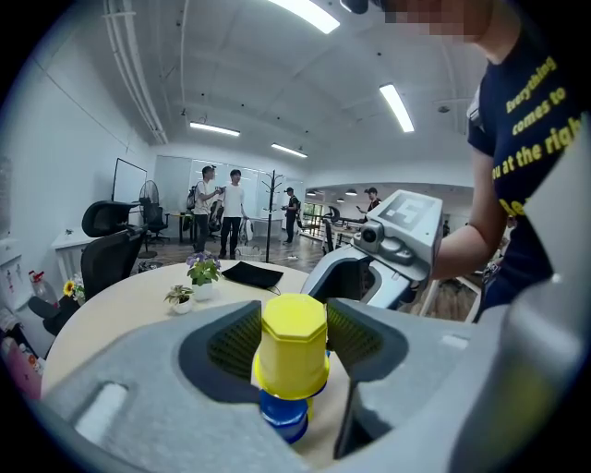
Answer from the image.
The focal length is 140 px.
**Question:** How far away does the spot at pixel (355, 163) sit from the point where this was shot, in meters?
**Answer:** 3.808

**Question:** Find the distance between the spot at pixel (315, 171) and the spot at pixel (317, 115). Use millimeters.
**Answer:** 2294

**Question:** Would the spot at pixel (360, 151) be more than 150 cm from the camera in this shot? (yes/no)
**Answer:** yes

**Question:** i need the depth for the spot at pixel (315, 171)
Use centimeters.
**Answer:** 527.4

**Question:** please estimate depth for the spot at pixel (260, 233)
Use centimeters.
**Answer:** 470.4

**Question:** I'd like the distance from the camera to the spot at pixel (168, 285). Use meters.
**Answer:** 0.407

